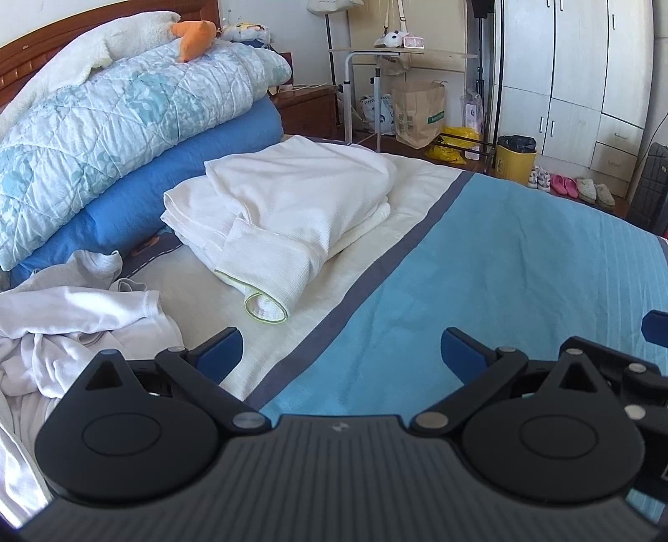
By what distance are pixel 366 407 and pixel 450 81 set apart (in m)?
1.86

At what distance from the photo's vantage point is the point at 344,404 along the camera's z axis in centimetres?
28.0

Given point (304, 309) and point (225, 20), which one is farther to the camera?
point (225, 20)

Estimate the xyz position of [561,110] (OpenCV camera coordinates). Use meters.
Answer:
(1.245, -0.834, 1.259)

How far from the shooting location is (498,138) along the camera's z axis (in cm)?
132.2

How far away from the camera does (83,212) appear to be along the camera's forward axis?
1.299 feet

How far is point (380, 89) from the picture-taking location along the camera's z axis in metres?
1.45

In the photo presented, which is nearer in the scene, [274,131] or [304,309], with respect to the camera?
[304,309]

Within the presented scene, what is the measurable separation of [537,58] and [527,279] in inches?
61.59

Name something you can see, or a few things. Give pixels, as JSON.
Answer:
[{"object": "crumpled white garment", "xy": [71, 321]}]

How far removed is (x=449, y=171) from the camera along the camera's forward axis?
2.159ft

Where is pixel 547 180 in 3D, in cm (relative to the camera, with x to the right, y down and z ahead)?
(111.3, -42.0, 135.1)

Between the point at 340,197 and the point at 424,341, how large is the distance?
0.22 meters

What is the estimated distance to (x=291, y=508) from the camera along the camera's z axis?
0.123 feet

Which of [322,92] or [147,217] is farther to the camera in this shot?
[322,92]

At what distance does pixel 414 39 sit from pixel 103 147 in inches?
50.90

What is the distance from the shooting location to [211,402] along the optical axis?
0.211 ft

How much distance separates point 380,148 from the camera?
1665mm
